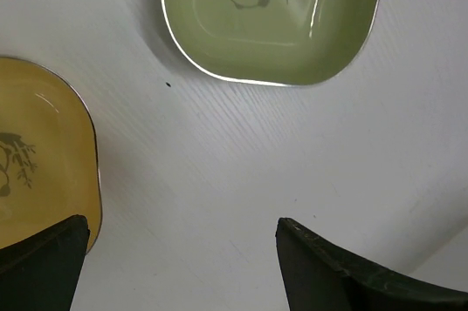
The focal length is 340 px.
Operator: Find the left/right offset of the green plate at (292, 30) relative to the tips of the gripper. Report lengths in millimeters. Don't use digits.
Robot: Right seventy-seven millimetres.
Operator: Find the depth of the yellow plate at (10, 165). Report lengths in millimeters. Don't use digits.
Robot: Two hundred thirty-six millimetres.
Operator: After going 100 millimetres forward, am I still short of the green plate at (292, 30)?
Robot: Yes.
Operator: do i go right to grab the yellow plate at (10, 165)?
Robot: No.
